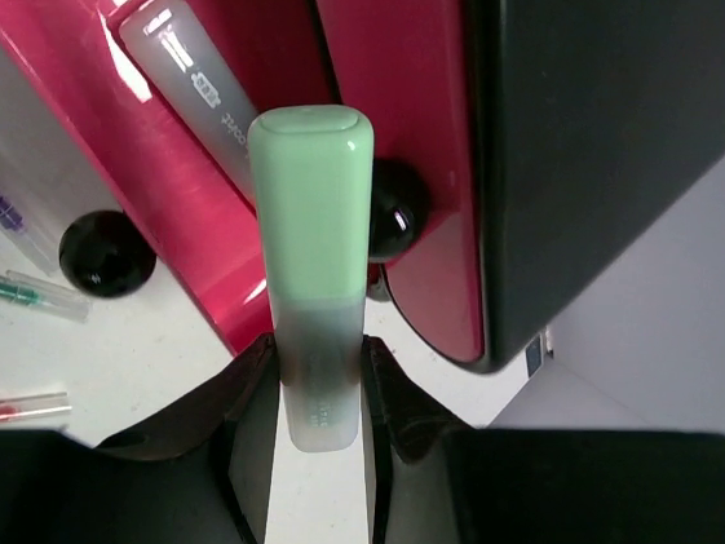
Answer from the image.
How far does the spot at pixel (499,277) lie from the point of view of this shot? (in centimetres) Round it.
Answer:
About 16 centimetres
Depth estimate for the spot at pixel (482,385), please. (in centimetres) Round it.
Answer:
About 72 centimetres
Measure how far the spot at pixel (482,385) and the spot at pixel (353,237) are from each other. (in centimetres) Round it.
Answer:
About 66 centimetres
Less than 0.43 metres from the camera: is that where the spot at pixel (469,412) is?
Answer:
No
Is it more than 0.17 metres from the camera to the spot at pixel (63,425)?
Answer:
Yes
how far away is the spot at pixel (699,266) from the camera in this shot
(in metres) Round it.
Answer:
About 0.47 metres
